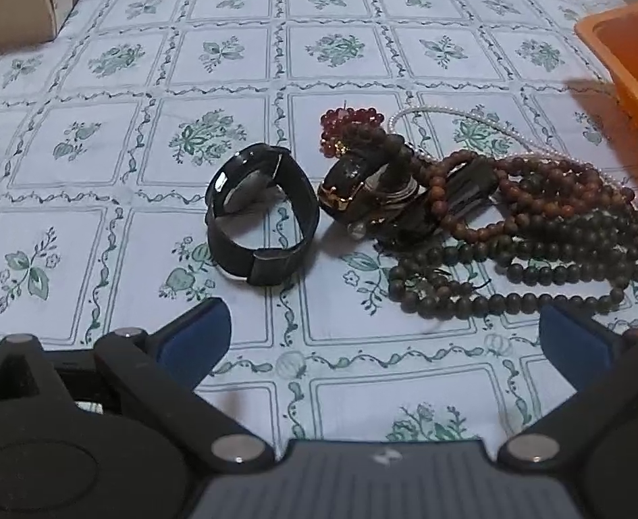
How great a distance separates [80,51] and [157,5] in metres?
0.090

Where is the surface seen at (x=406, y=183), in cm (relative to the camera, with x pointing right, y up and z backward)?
(4.2, 3.7, -24.0)

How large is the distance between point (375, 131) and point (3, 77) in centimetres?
31.3

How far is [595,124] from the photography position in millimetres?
307

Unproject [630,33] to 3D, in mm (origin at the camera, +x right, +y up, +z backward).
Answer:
(233, 165, -298)

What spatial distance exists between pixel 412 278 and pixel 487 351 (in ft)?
0.154

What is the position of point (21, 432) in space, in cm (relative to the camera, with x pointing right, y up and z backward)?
(-4.5, -2.7, -6.3)

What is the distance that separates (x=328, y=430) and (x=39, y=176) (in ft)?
0.699

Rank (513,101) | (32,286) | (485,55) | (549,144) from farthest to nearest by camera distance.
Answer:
(485,55), (513,101), (549,144), (32,286)

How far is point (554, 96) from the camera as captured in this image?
32.5cm

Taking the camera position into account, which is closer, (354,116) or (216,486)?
(216,486)

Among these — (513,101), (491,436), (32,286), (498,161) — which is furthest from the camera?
(513,101)

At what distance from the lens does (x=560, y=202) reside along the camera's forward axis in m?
0.242

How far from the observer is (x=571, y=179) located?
0.248 meters

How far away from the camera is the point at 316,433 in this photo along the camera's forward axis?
0.580 ft

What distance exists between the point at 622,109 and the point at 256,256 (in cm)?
29.6

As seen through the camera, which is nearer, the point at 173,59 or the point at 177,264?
the point at 177,264

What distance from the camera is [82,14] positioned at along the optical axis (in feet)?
1.296

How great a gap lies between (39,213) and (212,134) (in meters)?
0.112

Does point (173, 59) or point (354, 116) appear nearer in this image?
point (354, 116)

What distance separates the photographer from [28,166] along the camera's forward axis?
0.869 feet

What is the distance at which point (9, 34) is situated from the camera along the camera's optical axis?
0.353 m

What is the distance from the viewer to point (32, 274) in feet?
0.713
